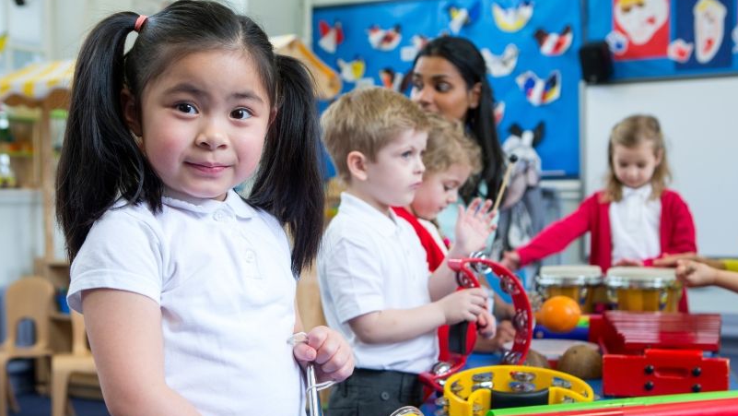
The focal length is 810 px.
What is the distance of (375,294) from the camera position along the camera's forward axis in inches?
60.6

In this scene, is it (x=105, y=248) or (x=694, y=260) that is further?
(x=694, y=260)

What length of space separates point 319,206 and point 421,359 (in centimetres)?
50

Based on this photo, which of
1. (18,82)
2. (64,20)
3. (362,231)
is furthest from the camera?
(64,20)

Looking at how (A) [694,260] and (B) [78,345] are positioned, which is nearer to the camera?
(A) [694,260]

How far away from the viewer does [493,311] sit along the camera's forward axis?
6.88 feet

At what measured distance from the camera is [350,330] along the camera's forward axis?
1.59 meters

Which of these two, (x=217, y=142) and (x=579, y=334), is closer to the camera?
(x=217, y=142)

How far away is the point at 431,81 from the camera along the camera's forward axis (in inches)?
92.3

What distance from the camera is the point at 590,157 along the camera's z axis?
16.4 ft

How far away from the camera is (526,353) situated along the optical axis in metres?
1.57

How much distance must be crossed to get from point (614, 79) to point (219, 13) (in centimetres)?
434

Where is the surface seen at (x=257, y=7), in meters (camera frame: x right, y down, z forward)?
(-0.77, -1.38, 5.55)

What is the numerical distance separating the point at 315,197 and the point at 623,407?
0.55 meters

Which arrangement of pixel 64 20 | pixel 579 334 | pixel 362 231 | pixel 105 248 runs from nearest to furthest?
pixel 105 248, pixel 362 231, pixel 579 334, pixel 64 20

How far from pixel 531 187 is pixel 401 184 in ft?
4.58

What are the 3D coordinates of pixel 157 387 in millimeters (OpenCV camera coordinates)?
(-231, 196, 885)

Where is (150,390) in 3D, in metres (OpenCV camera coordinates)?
(-0.24, 0.20, 0.88)

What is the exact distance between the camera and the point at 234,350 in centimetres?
100

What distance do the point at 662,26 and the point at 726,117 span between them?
0.68m

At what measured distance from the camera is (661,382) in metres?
1.45

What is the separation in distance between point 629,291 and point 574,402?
35.6 inches

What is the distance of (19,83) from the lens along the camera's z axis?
4210 mm
